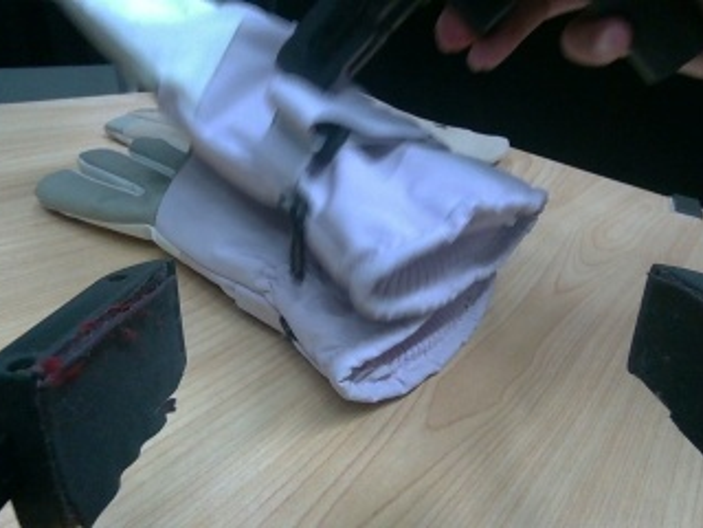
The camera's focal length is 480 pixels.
**Question:** If I'm looking through this camera, how far away is the spot at pixel (148, 331)? No need to be exact.
**Answer:** around 0.08 meters

**Question:** Check if the spot at pixel (69, 273) is closer to camera than the spot at pixel (394, 141). (Y/N)
**Answer:** N

**Question:** What is the distance between the camera and the spot at pixel (251, 104)? No need to be exact.
**Answer:** around 0.19 meters

